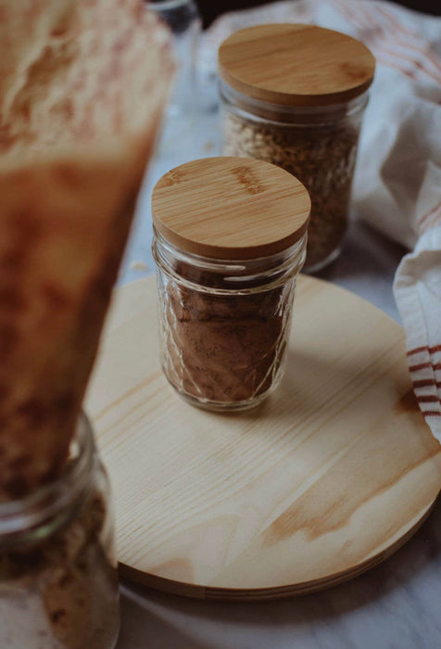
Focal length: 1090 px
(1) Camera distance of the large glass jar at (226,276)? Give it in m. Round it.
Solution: 0.49 meters
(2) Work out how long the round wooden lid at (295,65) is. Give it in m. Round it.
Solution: 0.09 meters
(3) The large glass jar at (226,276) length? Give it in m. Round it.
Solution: 0.12 meters
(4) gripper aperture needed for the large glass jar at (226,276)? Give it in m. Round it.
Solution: 0.06 meters
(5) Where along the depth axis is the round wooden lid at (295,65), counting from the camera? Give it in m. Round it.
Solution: 0.60 meters
